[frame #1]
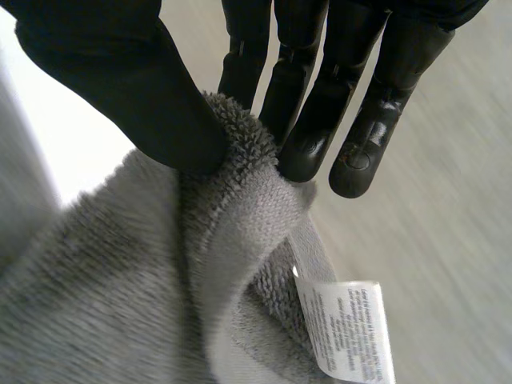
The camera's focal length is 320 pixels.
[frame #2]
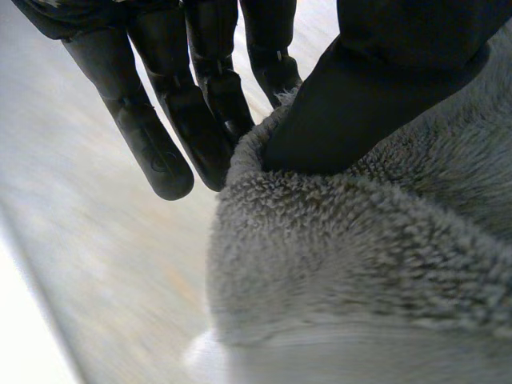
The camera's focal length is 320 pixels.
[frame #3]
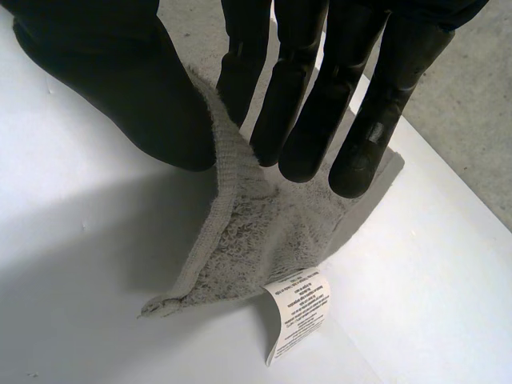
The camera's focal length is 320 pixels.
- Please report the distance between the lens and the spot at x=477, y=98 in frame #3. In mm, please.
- 555 millimeters
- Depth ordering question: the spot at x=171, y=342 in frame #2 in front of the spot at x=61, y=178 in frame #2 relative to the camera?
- yes
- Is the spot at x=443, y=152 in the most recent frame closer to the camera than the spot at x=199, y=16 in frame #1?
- yes
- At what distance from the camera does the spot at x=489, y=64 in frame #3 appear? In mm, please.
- 533 millimeters
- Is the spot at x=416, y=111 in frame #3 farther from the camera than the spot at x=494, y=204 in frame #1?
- yes
